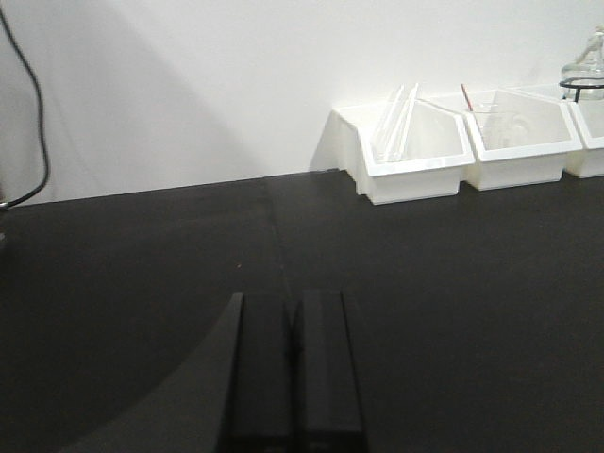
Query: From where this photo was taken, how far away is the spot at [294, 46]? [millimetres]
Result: 797mm
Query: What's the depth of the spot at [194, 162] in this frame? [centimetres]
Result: 84.7cm
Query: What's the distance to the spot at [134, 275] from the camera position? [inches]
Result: 21.8in
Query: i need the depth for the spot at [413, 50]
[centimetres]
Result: 82.4cm
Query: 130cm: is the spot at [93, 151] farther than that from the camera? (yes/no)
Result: no
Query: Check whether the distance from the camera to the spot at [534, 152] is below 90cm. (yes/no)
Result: yes
